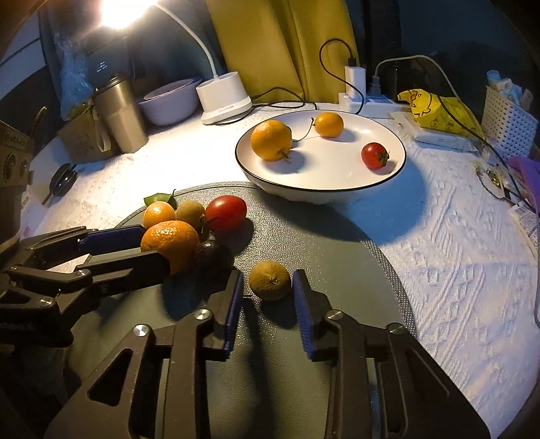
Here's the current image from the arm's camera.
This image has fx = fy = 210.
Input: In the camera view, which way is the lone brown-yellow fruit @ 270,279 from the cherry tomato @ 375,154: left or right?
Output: left
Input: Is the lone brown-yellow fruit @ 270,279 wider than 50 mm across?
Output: no
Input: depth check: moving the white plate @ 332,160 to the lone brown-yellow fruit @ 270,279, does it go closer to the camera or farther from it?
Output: closer
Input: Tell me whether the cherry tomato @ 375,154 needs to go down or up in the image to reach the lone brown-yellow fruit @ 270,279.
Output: down
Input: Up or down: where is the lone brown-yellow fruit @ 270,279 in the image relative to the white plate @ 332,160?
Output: down
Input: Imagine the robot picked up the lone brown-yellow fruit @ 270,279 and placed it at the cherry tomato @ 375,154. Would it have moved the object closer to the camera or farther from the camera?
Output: farther
